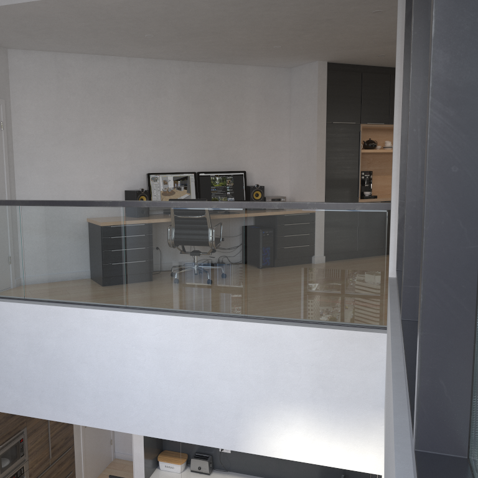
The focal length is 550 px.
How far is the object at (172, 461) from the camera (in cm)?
713.2
